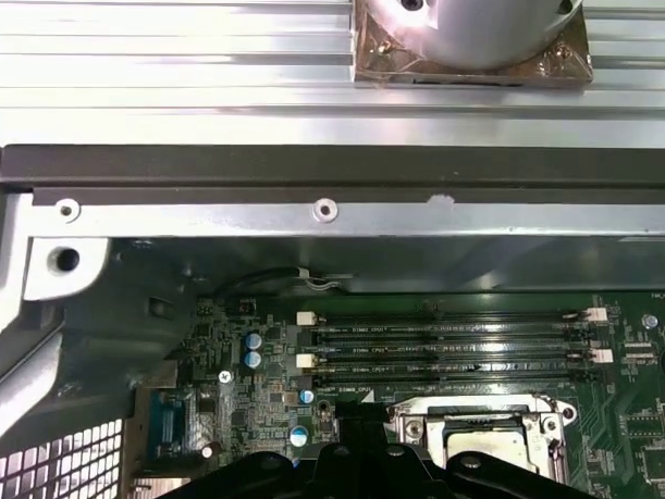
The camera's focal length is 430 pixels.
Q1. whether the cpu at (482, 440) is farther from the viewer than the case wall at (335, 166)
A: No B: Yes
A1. B: Yes

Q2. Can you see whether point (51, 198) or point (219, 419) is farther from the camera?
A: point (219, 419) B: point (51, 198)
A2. A: point (219, 419)

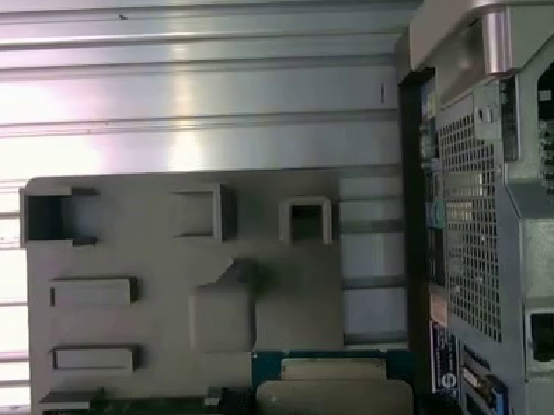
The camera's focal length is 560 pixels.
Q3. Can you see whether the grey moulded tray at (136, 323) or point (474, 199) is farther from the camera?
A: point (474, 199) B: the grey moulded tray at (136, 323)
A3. B: the grey moulded tray at (136, 323)

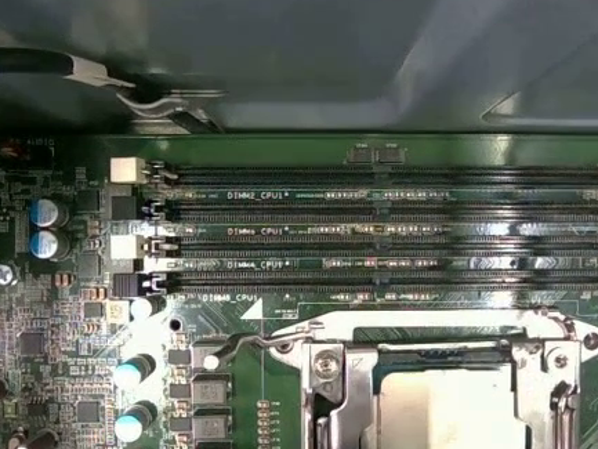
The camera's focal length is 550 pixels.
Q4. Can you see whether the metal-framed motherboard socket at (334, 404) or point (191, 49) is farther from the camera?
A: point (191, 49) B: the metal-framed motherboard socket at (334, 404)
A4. B: the metal-framed motherboard socket at (334, 404)

